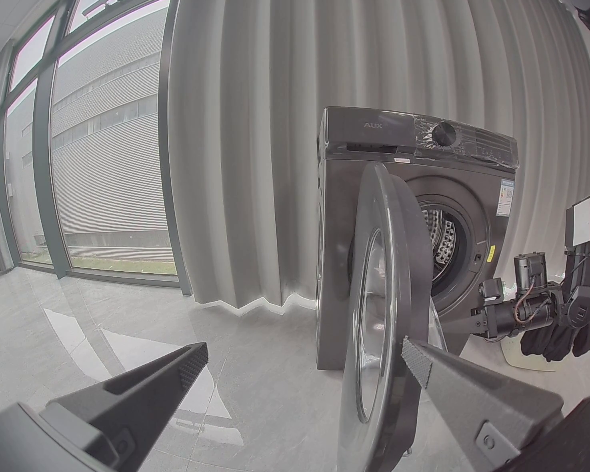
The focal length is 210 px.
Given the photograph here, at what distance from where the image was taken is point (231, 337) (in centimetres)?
85.8

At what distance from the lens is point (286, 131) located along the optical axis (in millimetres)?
837

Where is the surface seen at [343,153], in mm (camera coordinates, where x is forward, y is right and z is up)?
(453, 111, 191)

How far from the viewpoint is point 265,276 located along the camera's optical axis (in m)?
1.039

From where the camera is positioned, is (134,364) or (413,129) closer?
(413,129)

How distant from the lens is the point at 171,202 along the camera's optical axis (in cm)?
98.3

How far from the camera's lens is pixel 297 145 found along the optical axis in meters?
0.854

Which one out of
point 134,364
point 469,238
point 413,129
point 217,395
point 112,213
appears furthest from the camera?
point 112,213

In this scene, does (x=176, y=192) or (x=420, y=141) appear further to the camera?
(x=176, y=192)

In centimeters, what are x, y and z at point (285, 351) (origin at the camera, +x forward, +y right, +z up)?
(78.8, -4.3, -47.6)

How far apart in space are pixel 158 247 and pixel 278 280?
925mm

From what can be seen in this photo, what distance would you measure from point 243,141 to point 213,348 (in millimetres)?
902

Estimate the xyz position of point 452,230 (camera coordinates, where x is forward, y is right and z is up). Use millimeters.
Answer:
(537, 479, 20)

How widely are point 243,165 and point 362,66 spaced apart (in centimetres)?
68.6

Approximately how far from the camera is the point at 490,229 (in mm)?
469

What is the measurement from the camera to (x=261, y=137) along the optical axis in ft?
2.685

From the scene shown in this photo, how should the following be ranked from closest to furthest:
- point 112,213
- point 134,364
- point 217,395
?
point 217,395 < point 134,364 < point 112,213

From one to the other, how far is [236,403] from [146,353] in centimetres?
48.8

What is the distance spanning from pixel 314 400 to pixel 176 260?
0.994 metres

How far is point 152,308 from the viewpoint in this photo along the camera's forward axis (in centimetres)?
102.9

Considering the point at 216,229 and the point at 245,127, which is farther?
the point at 216,229

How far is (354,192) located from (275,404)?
0.688 m

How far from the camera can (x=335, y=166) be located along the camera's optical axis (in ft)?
1.526
